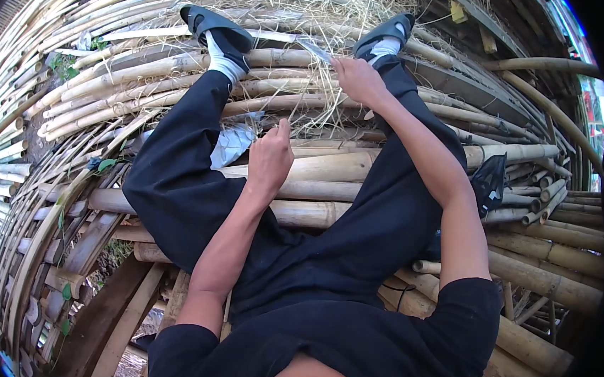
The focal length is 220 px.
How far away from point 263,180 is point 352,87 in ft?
0.772

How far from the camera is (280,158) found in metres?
0.341

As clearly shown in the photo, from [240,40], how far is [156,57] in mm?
342

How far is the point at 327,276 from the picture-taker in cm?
39.0

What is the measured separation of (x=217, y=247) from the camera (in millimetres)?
330

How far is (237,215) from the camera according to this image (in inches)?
13.60

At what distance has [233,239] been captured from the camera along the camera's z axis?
332mm

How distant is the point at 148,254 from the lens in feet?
1.554

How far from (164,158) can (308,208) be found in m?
0.299

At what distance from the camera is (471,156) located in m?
0.530

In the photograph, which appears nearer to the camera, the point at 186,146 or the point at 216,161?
the point at 186,146

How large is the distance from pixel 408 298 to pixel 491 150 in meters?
0.583

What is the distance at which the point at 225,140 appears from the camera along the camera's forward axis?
1.937 ft

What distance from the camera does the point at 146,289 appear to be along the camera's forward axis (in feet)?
1.479

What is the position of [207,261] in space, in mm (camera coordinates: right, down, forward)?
(-156, 122, 324)

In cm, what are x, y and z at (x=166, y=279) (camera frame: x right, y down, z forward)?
(-62.2, 42.8, 80.4)

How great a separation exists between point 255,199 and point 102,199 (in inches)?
15.50

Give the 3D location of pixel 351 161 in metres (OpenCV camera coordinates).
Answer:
(0.116, -0.063, 0.498)

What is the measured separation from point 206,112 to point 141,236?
392 millimetres
